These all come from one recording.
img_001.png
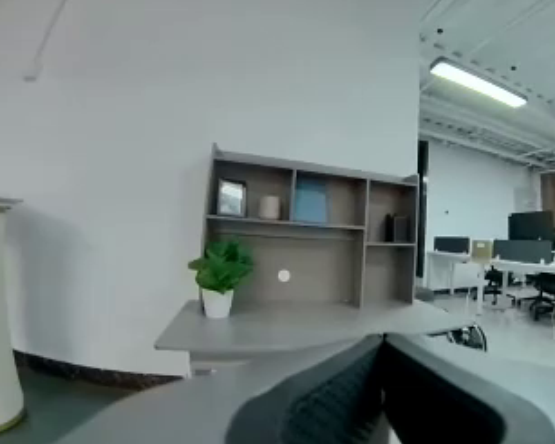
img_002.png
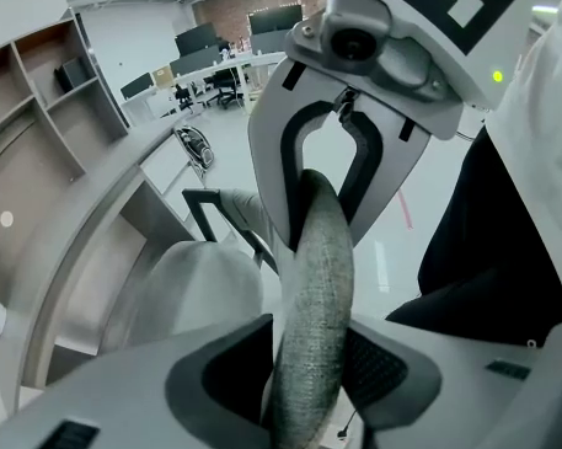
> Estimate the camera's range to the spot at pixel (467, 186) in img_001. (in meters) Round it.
3.90 m
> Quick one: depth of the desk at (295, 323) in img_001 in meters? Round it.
0.91 m
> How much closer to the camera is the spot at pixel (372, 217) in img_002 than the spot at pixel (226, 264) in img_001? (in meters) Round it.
0.83 m
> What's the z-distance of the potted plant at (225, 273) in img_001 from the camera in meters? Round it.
0.92 m
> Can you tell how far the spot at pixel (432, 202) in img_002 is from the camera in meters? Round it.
1.01 m
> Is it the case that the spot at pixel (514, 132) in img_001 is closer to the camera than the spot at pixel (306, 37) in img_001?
nope
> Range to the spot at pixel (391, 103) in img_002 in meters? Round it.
0.09 m
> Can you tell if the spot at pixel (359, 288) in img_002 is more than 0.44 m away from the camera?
yep
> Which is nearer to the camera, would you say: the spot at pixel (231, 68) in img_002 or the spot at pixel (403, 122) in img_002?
the spot at pixel (403, 122) in img_002
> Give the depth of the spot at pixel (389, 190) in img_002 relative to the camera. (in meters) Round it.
0.11 m
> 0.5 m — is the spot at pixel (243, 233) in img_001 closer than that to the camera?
nope
